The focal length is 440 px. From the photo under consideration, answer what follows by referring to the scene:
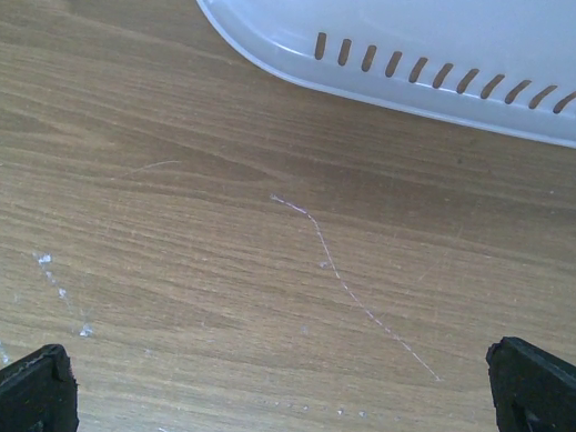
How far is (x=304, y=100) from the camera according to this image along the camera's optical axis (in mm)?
213

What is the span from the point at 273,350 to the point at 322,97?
12.3cm

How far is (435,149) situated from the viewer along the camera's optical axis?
0.691ft

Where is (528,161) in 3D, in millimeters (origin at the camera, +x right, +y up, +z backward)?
(116, 26, -210)

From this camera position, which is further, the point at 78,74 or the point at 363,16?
the point at 78,74

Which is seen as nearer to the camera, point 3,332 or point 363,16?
point 363,16

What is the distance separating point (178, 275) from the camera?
20.4cm

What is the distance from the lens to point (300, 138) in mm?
211

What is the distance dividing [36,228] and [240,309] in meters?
0.11

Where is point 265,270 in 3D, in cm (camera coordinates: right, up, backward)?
(-1.1, -2.6, -20.4)

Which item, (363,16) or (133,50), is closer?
(363,16)

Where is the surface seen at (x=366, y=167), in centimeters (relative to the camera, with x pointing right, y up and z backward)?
(3.8, 2.3, -20.9)

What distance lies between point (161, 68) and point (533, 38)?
16.4 centimetres

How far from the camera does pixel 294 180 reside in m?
0.21

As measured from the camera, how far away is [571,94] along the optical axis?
19.7 centimetres

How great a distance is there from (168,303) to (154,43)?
12.8cm

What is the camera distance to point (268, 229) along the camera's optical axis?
20.6 centimetres

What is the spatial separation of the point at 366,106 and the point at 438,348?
12.0 cm

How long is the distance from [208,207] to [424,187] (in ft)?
0.34

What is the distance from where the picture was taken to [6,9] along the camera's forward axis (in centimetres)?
21.7

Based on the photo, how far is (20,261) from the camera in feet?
0.67
